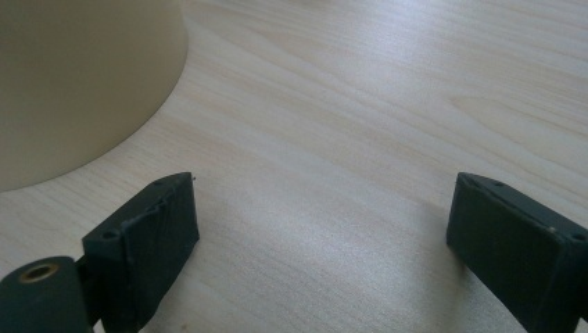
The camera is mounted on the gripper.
which is nearer, pixel column 407, row 218 or pixel column 280, row 68
pixel column 407, row 218
Between pixel column 372, row 299 and pixel column 153, row 144, what's closest to the camera?
pixel column 372, row 299
Depth to pixel column 386, row 207, please. A rough figure will do. Say it as you would aloud.
ten centimetres
Please tell me the depth of pixel column 114, row 53 as seen from the camera. A rough figure will do. Say it as you would aloud.
ten centimetres
What's the z-distance of pixel column 58, row 240 from the camera? A rough figure will do. Say it as you would aloud.
ten centimetres
